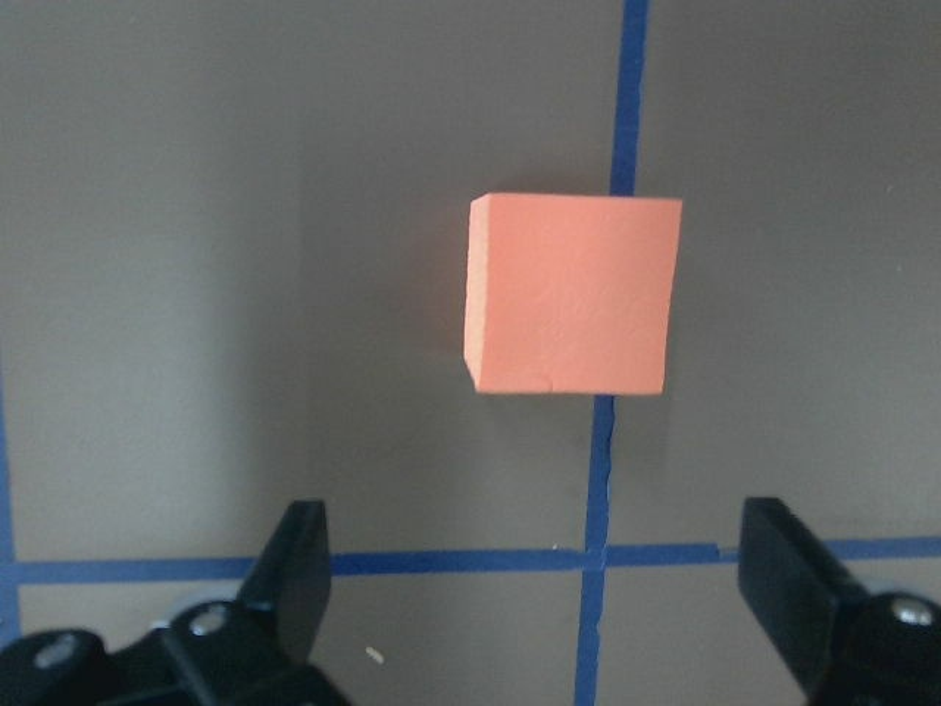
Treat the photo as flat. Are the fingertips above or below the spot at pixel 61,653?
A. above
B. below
A
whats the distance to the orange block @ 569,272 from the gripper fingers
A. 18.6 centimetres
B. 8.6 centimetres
B
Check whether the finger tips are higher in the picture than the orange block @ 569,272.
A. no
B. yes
A
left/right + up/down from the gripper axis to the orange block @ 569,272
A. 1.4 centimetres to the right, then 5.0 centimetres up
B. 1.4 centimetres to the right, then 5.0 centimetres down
A
